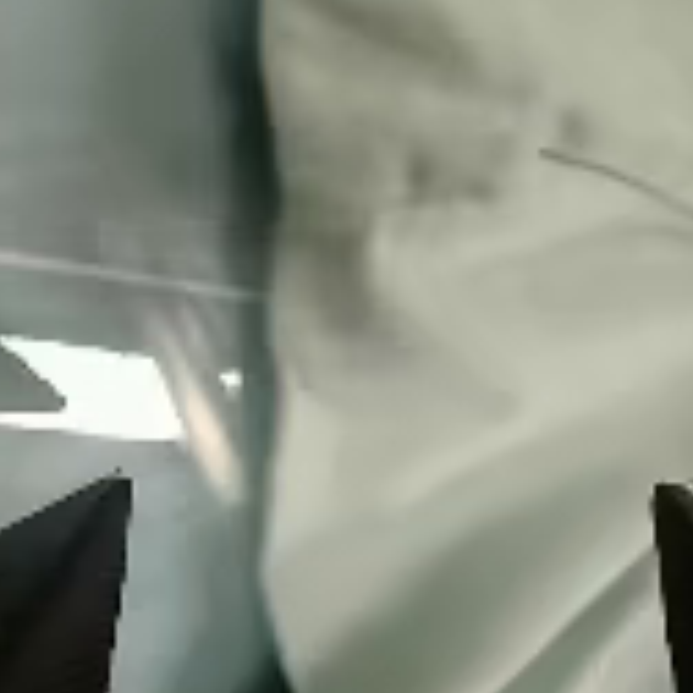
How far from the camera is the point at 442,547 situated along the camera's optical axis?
0.27m

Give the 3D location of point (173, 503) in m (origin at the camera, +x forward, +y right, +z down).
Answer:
(0.214, -0.028, 0.025)

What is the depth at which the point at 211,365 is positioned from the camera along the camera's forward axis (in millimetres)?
200

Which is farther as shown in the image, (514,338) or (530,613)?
(530,613)

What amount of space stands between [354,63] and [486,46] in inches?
0.83

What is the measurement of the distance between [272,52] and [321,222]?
31mm

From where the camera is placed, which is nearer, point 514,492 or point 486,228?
point 486,228

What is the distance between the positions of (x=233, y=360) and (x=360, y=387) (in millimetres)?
27

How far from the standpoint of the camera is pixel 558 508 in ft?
0.92

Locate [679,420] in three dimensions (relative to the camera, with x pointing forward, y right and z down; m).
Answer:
(0.288, 0.073, 0.016)

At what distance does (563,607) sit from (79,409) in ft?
0.51

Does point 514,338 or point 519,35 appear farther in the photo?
point 514,338

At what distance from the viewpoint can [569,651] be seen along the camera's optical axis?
319 millimetres

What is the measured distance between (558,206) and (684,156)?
28mm

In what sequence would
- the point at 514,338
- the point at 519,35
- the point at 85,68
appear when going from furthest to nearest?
the point at 514,338 → the point at 519,35 → the point at 85,68

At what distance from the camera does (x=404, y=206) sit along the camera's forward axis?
20.0 centimetres

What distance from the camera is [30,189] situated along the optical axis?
0.544 feet

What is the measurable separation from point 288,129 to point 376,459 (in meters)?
0.07

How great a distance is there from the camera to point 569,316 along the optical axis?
9.49 inches

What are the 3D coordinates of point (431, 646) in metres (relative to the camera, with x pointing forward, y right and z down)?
(0.284, 0.018, 0.064)

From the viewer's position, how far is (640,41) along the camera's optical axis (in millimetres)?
206

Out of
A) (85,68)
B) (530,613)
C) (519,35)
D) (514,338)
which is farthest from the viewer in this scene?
(530,613)

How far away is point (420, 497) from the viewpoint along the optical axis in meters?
0.25
